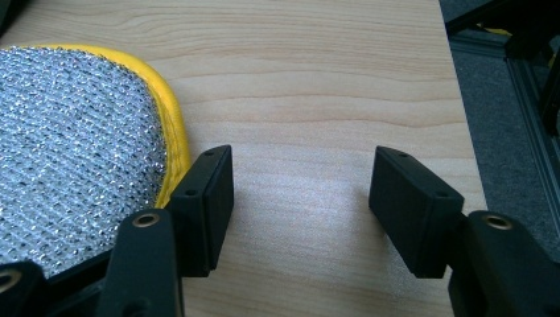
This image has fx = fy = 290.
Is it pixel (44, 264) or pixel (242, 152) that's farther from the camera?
Pixel (242, 152).
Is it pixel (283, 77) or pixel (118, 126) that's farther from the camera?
Pixel (283, 77).
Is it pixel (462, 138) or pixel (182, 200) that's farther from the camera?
Pixel (462, 138).
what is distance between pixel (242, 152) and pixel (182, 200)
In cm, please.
6 cm.
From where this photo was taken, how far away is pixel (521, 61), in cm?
104 cm.
